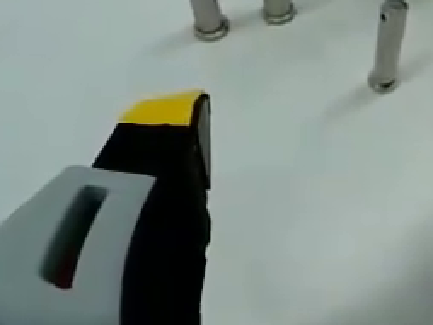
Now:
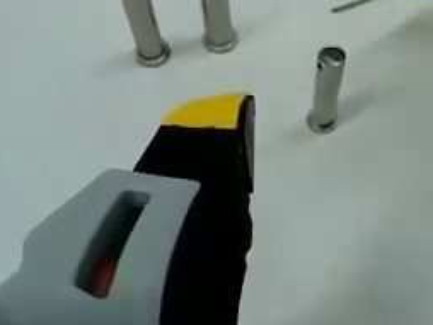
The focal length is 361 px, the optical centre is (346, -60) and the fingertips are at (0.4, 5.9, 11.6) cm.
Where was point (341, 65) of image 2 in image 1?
[403, 18]
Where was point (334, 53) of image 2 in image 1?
[397, 4]
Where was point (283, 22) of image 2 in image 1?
out of view
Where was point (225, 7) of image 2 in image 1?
out of view
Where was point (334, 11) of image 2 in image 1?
out of view
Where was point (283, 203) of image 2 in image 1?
[345, 168]
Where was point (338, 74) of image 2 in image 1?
[400, 28]
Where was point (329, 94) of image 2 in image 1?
[391, 51]
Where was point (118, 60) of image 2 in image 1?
[174, 38]
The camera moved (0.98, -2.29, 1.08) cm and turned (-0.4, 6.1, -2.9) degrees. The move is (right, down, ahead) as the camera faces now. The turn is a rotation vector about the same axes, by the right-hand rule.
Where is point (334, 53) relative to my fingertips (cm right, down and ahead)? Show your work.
Same point in image 1: (397, 4)
Lens distortion: small
Corrected for the turn = (397, 4) rotated by (0.4, -6.1, 2.9) degrees = (355, 2)
Disparity in y = 2 - 53 = -51 px
Pixels from centre = 2 - (-60) = 62 px
Depth = (focal length * move down - pixels from centre * move ahead) / disparity = (361 * (-2.29) - 62 * 1.08) / (-51) = (-826.69 - 66.96) / (-51) = -893.65 / (-51) = 17.5 cm
Right of the camera ≈ -0.6 cm
Down from the camera ≈ 5.7 cm
From the fingertips = (right, down, depth) - fingertips = (-0.6, 5.7, 17.5) - (0.4, 5.9, 11.6) = (-1.0, -0.2, 5.9) cm
Would closing now pinch that exact spot? no
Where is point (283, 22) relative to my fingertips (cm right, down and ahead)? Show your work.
Same point in image 1: out of view, so can't triangulate
Depth ≈ 26.9 cm
Right of the camera ≈ -4.8 cm
Down from the camera ≈ 6.4 cm
From the fingertips = (right, down, depth) - fingertips = (-4.8, 6.4, 26.9) - (0.4, 5.9, 11.6) = (-5.2, 0.5, 15.3) cm
Would closing now pinch that exact spot? no
